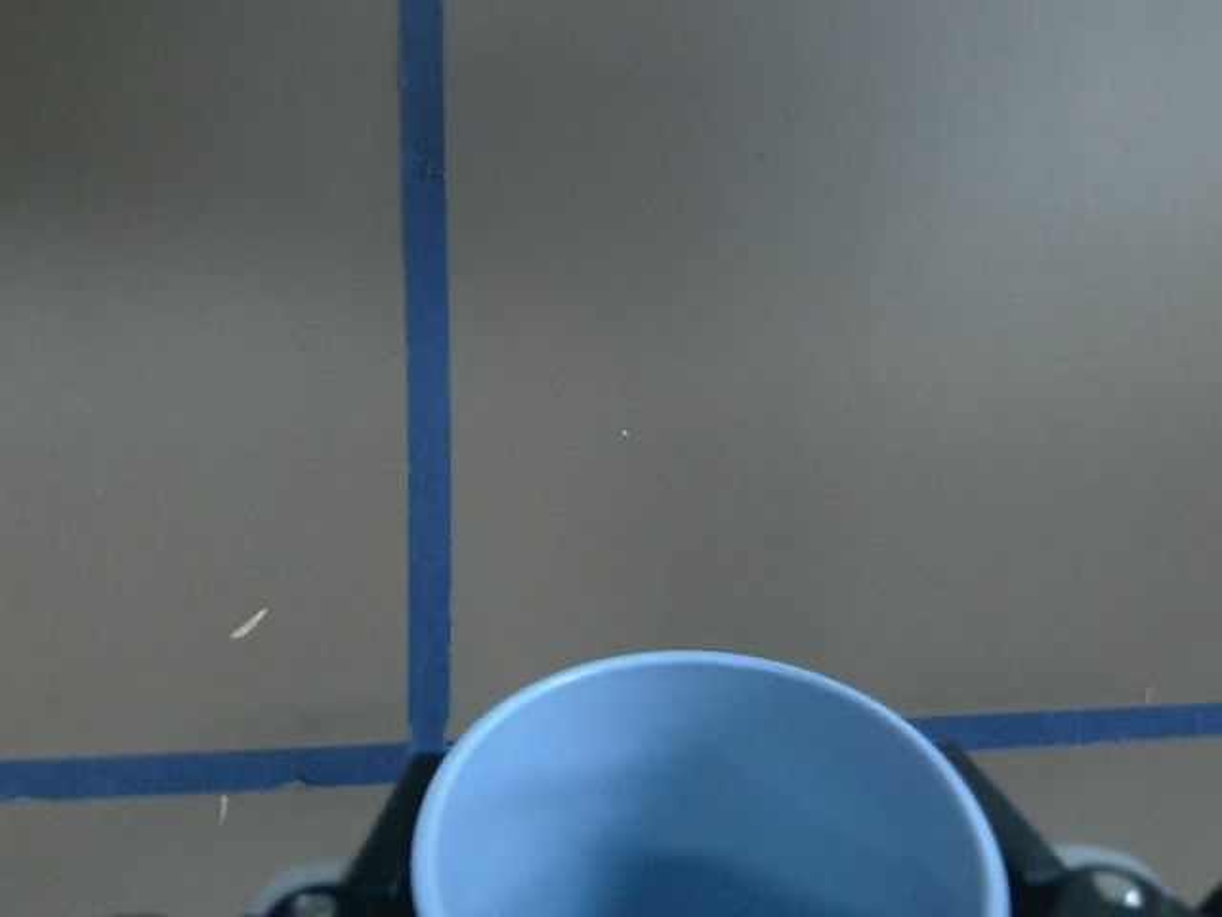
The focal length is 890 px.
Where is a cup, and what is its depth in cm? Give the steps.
Pixel: (680, 782)
Opposite edges: (432, 784), (963, 784)
Apparent size = 963 − 432 = 531 px
Actual size ≈ 8.1 cm
Distance = focal length × actual size / apparent size = 890 × 8.1 / 531 = 13.6 cm
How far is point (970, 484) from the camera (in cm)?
23.5
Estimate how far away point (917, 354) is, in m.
0.23
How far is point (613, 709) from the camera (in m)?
0.15
